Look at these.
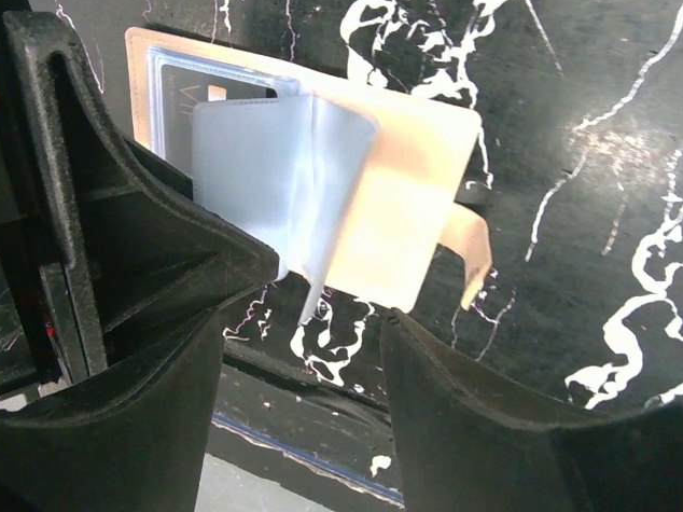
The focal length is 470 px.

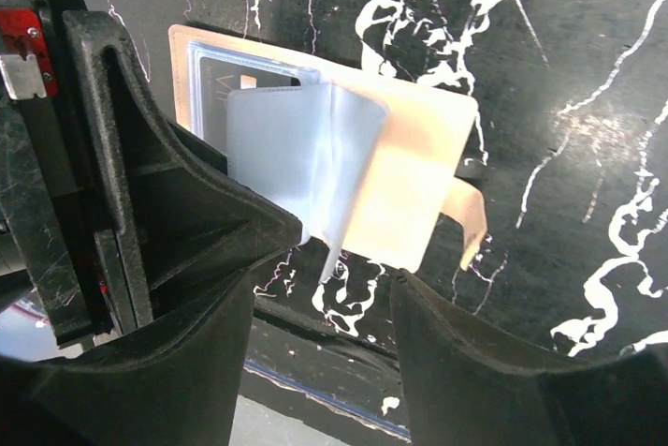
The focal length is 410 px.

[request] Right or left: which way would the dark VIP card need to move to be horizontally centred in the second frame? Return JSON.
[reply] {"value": "right"}
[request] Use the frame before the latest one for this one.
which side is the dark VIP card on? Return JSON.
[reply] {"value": "left"}
